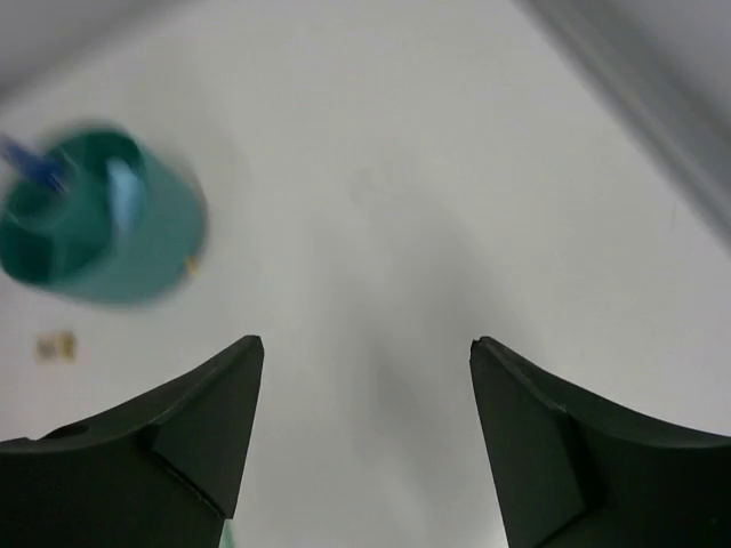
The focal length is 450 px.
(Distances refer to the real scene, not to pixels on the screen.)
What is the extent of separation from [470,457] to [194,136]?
415 millimetres

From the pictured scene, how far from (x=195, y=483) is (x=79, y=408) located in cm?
40.1

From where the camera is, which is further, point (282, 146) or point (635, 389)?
point (282, 146)

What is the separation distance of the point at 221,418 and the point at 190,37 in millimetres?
559

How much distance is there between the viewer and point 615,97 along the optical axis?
391 millimetres

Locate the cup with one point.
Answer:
[126,251]

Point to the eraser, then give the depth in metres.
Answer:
[51, 343], 0.437 metres

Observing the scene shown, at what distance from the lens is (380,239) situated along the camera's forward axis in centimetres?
39.5

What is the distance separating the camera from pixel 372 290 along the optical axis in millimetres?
382

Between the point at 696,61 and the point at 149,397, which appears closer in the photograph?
the point at 149,397

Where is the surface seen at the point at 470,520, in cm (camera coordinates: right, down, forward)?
(6.8, 16.9, 31.4)

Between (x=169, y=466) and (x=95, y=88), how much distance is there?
607 mm

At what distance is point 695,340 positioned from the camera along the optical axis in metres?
0.318

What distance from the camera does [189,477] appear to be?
3.46 inches

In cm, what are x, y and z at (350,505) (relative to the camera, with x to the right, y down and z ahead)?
(-1.8, 16.8, 33.3)

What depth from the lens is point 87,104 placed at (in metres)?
0.531

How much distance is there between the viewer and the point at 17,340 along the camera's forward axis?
0.447 m

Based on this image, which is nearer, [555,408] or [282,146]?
[555,408]

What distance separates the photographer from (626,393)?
316 mm
